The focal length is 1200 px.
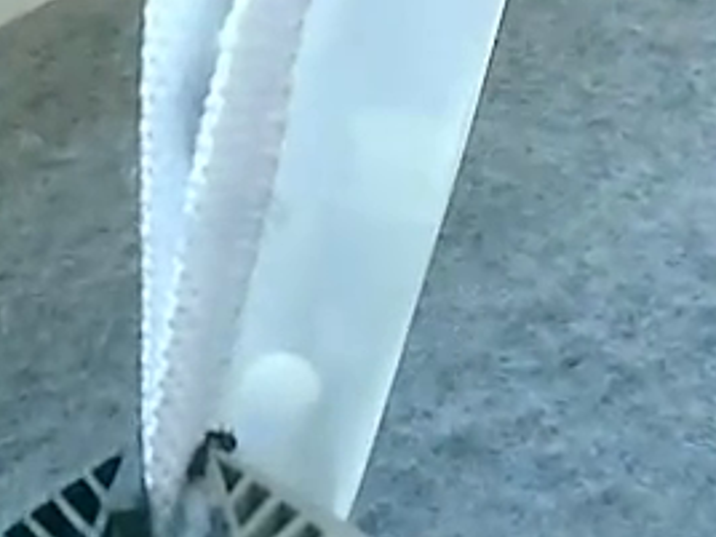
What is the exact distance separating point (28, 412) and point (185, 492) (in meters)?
0.347

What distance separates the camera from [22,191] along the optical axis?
55.9 centimetres

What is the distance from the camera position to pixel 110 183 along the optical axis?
1.818ft

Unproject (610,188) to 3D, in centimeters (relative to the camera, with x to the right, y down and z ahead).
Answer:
(9.0, -2.9, 45.1)

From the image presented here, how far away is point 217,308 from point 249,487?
0.021m

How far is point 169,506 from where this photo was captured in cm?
12.7

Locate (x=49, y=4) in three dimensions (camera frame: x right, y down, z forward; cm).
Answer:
(-17.9, -15.4, 68.9)

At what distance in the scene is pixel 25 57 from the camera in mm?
639

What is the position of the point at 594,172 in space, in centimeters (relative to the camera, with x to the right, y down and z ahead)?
(8.5, -3.5, 45.9)

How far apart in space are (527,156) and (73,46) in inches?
11.22

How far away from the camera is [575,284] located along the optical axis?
16.55 inches

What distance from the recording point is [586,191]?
45.2 centimetres

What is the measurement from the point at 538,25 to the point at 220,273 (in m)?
0.429

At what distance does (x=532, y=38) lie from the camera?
20.79 inches

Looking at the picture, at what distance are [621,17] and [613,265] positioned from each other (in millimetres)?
148

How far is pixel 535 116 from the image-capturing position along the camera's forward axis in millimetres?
490

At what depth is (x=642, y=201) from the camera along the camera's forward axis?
444 mm
